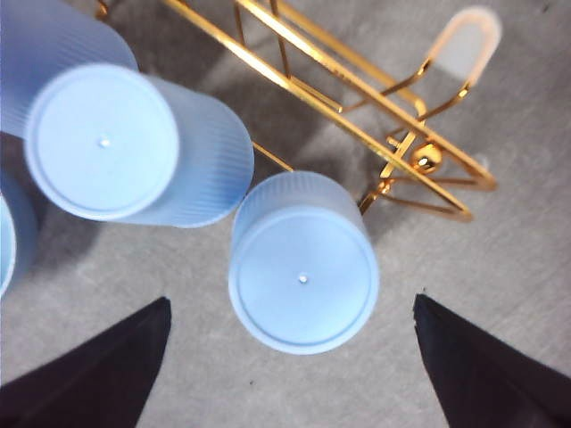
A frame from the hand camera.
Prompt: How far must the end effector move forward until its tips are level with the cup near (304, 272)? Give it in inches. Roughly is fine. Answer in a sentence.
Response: Moving straight along its axis, the tool tip reaches the level of the cup near (304, 272) after 1 inch.

